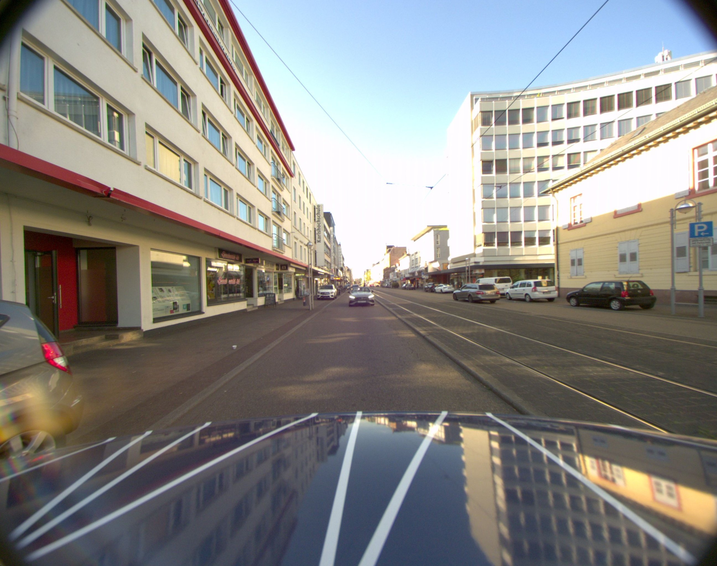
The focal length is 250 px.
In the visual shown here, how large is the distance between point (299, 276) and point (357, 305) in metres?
17.0

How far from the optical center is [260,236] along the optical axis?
17224 millimetres

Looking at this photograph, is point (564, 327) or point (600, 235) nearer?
point (564, 327)

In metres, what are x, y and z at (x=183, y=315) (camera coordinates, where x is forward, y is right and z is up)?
(10.11, -7.09, -1.20)

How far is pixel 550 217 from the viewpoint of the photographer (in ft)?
107

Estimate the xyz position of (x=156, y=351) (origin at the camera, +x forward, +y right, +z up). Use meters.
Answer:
(6.61, -5.33, -1.72)

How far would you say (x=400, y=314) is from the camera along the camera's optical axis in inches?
499

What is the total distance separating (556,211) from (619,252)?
6329mm

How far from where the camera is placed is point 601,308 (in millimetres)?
13825

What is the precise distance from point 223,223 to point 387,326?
9.50 meters

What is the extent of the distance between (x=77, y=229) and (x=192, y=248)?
4162 millimetres

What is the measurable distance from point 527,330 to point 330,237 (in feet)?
190

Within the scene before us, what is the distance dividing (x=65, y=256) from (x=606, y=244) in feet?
87.3

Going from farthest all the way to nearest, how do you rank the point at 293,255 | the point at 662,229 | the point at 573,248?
the point at 293,255 → the point at 573,248 → the point at 662,229

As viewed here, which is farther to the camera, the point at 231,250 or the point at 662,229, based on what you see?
the point at 662,229

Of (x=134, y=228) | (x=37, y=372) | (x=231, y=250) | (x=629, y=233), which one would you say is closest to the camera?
(x=37, y=372)

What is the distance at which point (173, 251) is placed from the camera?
9.04 metres

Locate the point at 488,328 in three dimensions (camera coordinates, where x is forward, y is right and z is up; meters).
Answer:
(8.49, 4.33, -1.42)

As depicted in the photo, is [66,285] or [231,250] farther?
[231,250]

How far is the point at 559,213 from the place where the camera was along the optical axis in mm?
20361

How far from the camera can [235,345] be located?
7.27 metres

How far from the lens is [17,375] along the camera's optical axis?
75.6 inches

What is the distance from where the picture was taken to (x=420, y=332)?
315 inches
